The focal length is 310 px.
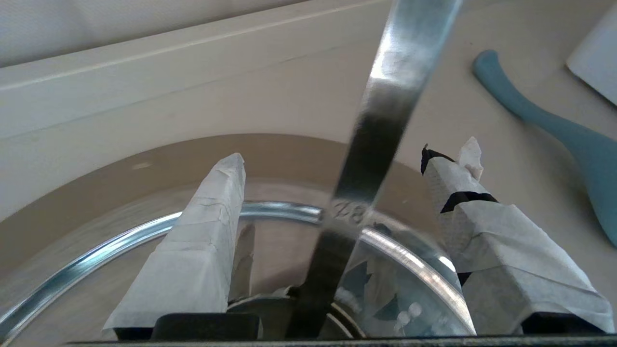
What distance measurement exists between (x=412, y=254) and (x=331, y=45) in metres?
0.143

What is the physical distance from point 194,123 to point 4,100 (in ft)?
0.278

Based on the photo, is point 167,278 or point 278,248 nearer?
point 167,278

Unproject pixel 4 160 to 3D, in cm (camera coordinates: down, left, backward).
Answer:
(-0.7, 14.8, -14.8)

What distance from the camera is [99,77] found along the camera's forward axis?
15.6cm

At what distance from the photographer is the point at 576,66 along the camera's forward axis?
0.700 feet

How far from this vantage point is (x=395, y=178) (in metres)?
0.165

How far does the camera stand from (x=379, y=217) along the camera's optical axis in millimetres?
152

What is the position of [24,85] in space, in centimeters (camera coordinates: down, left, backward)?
(-4.2, 13.4, -14.3)

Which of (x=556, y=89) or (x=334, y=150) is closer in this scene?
(x=334, y=150)

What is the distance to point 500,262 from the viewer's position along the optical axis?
55mm

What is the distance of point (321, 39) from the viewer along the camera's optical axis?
0.197 metres

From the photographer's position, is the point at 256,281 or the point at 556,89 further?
the point at 556,89

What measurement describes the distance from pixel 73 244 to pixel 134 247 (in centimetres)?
2.4

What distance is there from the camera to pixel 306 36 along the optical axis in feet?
0.629

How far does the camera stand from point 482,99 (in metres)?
0.203

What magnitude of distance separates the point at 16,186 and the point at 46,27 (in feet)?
0.263
